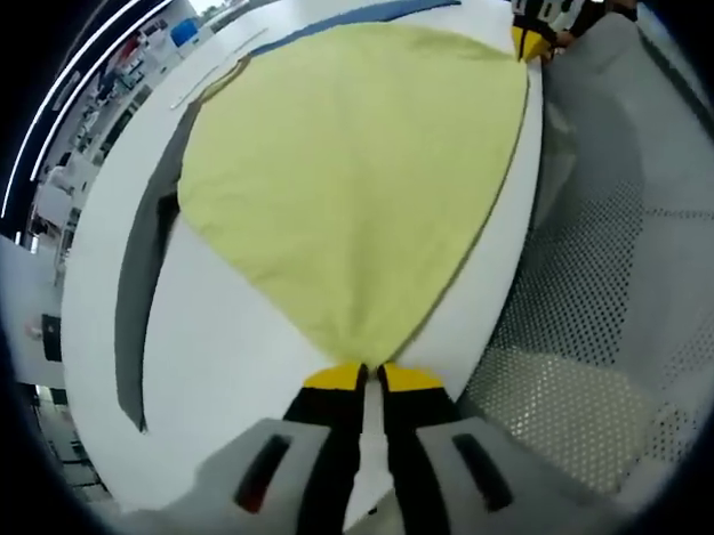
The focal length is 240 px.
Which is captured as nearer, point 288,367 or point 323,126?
point 288,367

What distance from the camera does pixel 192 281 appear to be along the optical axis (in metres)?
0.172

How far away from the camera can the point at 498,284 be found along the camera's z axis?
12.4 cm

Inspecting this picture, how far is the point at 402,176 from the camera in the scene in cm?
15.0

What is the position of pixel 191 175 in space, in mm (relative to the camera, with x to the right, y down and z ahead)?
(-180, -98, 200)

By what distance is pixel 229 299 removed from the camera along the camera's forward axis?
15.9cm

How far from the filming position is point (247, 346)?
148mm

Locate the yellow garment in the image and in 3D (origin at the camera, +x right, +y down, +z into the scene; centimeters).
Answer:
(346, 178), at (-0.7, -6.1, 15.8)

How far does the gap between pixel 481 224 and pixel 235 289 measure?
17.3cm

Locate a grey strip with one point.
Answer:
(136, 281)

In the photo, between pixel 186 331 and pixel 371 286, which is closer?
pixel 371 286

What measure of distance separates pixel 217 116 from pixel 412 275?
0.298 meters

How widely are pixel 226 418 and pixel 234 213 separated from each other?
0.534 feet

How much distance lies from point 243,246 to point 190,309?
77 millimetres

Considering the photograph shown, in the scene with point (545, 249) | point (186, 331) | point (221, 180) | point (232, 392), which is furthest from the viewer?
point (221, 180)

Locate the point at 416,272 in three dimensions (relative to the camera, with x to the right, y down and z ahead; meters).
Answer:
(0.034, 0.003, 0.135)

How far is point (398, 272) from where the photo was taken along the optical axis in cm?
13.7

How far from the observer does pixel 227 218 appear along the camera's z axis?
174 millimetres

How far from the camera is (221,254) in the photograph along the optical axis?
16.9 centimetres
